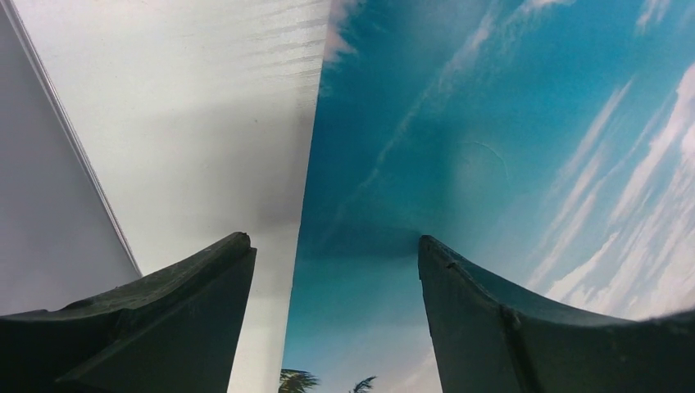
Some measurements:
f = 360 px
Question: Say the depth of the spot at pixel (223, 253).
A) 236 millimetres B) 81 millimetres C) 116 millimetres D) 166 millimetres
Answer: C) 116 millimetres

Question: Depth reading at the spot at pixel (224, 232)?
A) 88 millimetres B) 25 millimetres C) 47 millimetres D) 163 millimetres
Answer: D) 163 millimetres

Question: depth of the spot at pixel (494, 214)
A) 81 millimetres B) 262 millimetres C) 146 millimetres
Answer: C) 146 millimetres

Question: Tell me how far into the scene the spot at pixel (270, 186) sits, measured from the camera.
A) 150 millimetres B) 103 millimetres
Answer: A) 150 millimetres

Question: Can you tell me whether the spot at pixel (476, 337) or the spot at pixel (199, 82) is closer to the camera?
A) the spot at pixel (476, 337) B) the spot at pixel (199, 82)
Answer: A) the spot at pixel (476, 337)

Question: What's the z-distance of the spot at pixel (601, 30) from the camera?
A) 115 millimetres B) 57 millimetres
Answer: A) 115 millimetres

Question: What distance is there between the spot at pixel (494, 214) and the spot at pixel (476, 337)?
A) 355 millimetres B) 77 millimetres C) 165 millimetres D) 36 millimetres
Answer: B) 77 millimetres

